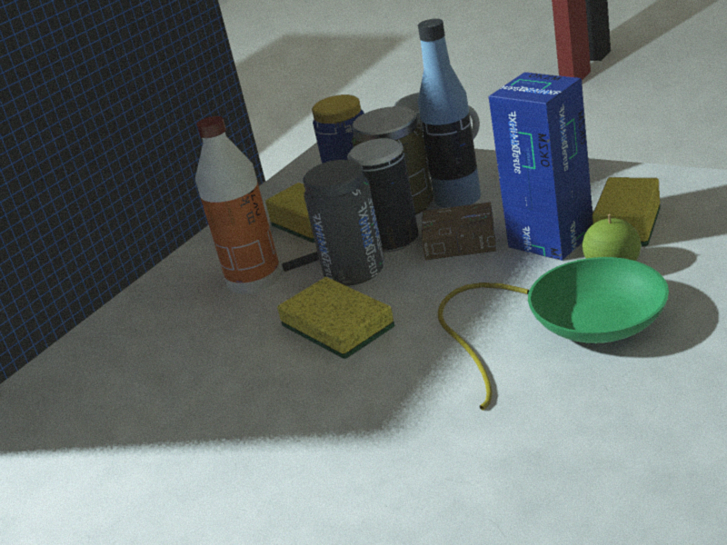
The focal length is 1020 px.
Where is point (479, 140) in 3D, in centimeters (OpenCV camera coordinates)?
(33.5, -38.2, 295.2)

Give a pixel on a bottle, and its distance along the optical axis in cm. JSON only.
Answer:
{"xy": [445, 123], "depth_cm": 122.5}

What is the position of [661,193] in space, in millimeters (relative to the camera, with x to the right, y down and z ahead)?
(356, -95, 1220)

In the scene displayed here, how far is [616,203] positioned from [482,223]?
152 mm

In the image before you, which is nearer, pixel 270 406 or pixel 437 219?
pixel 270 406

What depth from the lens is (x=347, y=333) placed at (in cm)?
104.0

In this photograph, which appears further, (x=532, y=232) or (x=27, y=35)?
(x=27, y=35)

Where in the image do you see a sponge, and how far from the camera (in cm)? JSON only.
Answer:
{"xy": [631, 203], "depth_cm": 112.9}

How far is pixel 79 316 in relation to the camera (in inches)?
55.77

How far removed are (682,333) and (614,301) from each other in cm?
8.4

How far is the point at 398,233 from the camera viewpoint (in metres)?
1.21

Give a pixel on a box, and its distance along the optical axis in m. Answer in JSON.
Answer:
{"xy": [458, 231], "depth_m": 1.173}

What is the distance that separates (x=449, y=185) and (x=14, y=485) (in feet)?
2.02

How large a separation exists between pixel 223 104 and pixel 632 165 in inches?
25.58

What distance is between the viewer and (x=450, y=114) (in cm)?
122.0

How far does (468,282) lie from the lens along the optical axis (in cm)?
113.0

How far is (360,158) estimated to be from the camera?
1.17 metres

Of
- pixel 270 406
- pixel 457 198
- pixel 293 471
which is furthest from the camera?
pixel 457 198

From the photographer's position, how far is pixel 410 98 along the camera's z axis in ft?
4.62

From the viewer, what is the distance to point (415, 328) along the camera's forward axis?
1072 mm
